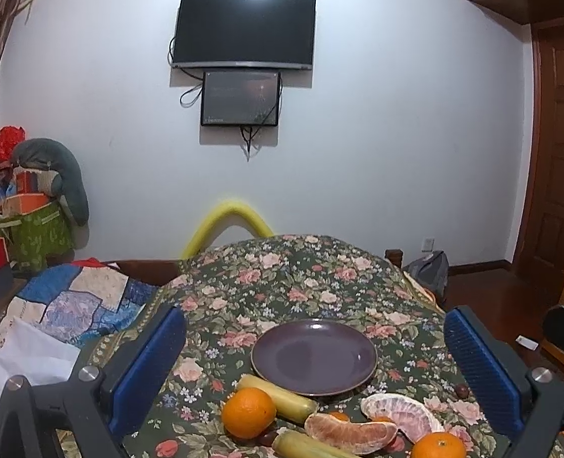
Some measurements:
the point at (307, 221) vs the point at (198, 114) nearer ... The point at (198, 114).
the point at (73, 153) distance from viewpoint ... 5 feet.
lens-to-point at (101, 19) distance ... 4 feet.
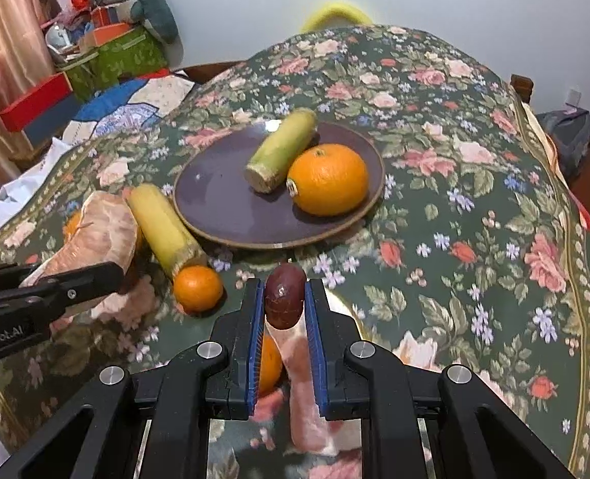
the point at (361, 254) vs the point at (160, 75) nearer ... The point at (361, 254).
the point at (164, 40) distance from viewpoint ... 5 feet.
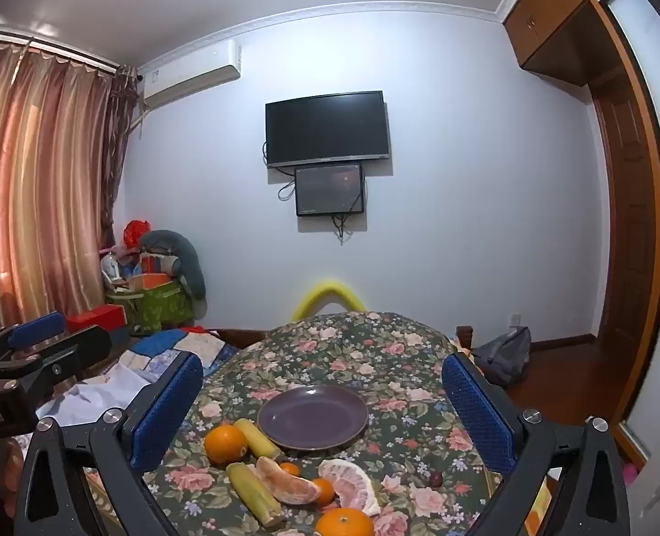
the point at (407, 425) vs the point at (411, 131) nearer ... The point at (407, 425).
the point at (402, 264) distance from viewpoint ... 5 feet.
